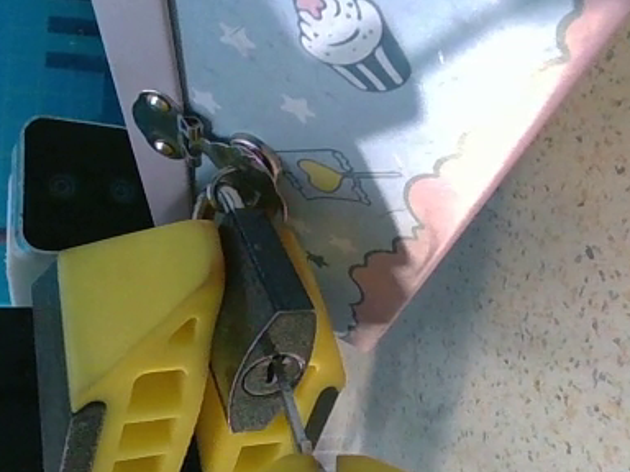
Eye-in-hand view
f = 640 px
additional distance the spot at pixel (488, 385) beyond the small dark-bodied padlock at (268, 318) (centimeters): 14.7
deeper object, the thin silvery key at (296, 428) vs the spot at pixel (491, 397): spot at pixel (491, 397)
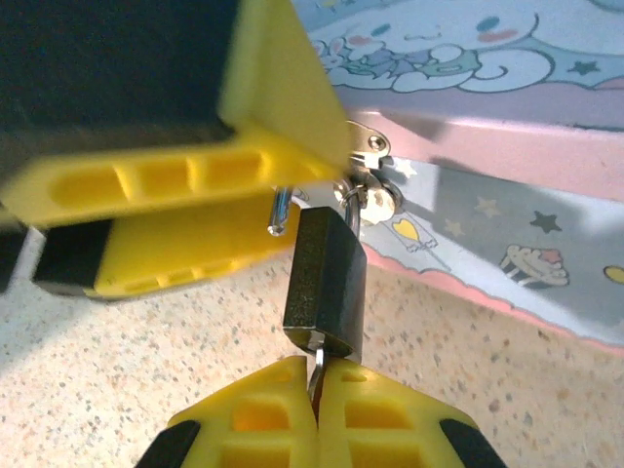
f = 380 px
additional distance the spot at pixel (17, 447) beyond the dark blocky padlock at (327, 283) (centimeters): 10.9
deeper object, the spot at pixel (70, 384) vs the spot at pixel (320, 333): spot at pixel (70, 384)
